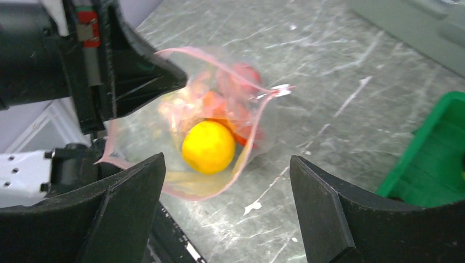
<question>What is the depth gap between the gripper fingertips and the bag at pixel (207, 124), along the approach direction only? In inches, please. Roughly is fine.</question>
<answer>6 inches</answer>
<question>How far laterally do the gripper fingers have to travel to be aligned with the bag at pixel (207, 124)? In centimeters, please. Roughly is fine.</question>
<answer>4 centimeters to the left</answer>
